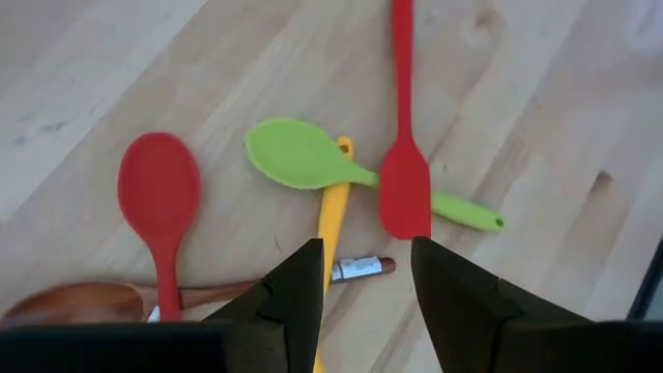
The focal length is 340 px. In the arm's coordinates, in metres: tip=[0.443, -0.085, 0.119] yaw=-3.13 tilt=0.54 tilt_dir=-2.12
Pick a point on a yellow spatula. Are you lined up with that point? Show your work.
Yellow spatula: pixel (332, 222)
Where the gripper would land: (296, 236)
Offset right in the image: about 0.020 m
Offset up in the image: about 0.009 m
Image right, in the arm's axes = (cos(yaw), sin(yaw)) = (cos(-3.13), sin(-3.13)) = (-1.000, -0.012)
Image up, in the arm's axes = (-sin(yaw), cos(yaw)) = (0.012, -1.000)
Move = offset right * image right + offset up * image up = 0.020 * (-1.000, -0.012) + 0.009 * (0.012, -1.000) = (-0.020, -0.009) m
Goal = tip + move = (0.443, -0.085) + (-0.020, -0.009) = (0.423, -0.094) m
Length of the move = sqrt((-0.020)^2 + (-0.009)^2) = 0.022 m
Lined up (within 0.02 m)? 0.022 >= 0.02, so no
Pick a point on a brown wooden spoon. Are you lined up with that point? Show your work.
Brown wooden spoon: pixel (73, 304)
Where the gripper would land: (296, 236)
Offset right in the image: about -0.120 m
Offset up in the image: about -0.035 m
Image right, in the arm's axes = (cos(yaw), sin(yaw)) = (cos(-3.13), sin(-3.13)) = (-1.000, -0.012)
Image up, in the arm's axes = (-sin(yaw), cos(yaw)) = (0.012, -1.000)
Move = offset right * image right + offset up * image up = -0.120 * (-1.000, -0.012) + (-0.035) * (0.012, -1.000) = (0.120, 0.036) m
Goal = tip + move = (0.443, -0.085) + (0.120, 0.036) = (0.563, -0.049) m
Length of the move = sqrt(0.120^2 + 0.036^2) = 0.125 m
Lined up (within 0.02 m)? 0.125 >= 0.02, so no
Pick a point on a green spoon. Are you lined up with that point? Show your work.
Green spoon: pixel (312, 160)
Where the gripper would land: (296, 236)
Offset right in the image: about 0.006 m
Offset up in the image: about 0.047 m
Image right, in the arm's axes = (cos(yaw), sin(yaw)) = (cos(-3.13), sin(-3.13)) = (-1.000, -0.012)
Image up, in the arm's axes = (-sin(yaw), cos(yaw)) = (0.012, -1.000)
Move = offset right * image right + offset up * image up = 0.006 * (-1.000, -0.012) + 0.047 * (0.012, -1.000) = (-0.005, -0.047) m
Goal = tip + move = (0.443, -0.085) + (-0.005, -0.047) = (0.438, -0.132) m
Length of the move = sqrt((-0.005)^2 + (-0.047)^2) = 0.047 m
Lined up (within 0.02 m)? 0.047 >= 0.02, so no
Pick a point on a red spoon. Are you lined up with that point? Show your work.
Red spoon: pixel (159, 202)
Where the gripper would land: (296, 236)
Offset right in the image: about -0.080 m
Offset up in the image: about 0.020 m
Image right, in the arm's axes = (cos(yaw), sin(yaw)) = (cos(-3.13), sin(-3.13)) = (-1.000, -0.012)
Image up, in the arm's axes = (-sin(yaw), cos(yaw)) = (0.012, -1.000)
Move = offset right * image right + offset up * image up = -0.080 * (-1.000, -0.012) + 0.020 * (0.012, -1.000) = (0.080, -0.019) m
Goal = tip + move = (0.443, -0.085) + (0.080, -0.019) = (0.523, -0.104) m
Length of the move = sqrt(0.080^2 + (-0.019)^2) = 0.082 m
Lined up (within 0.02 m)? 0.082 >= 0.02, so no
